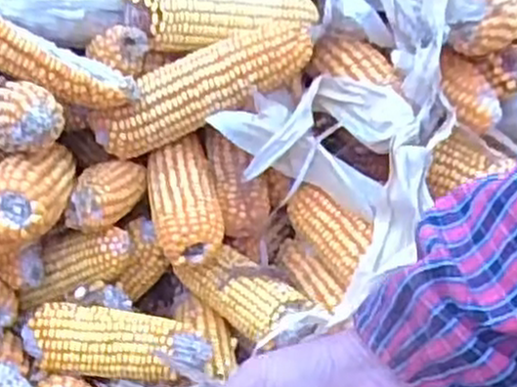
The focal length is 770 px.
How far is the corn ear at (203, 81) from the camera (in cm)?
57.6
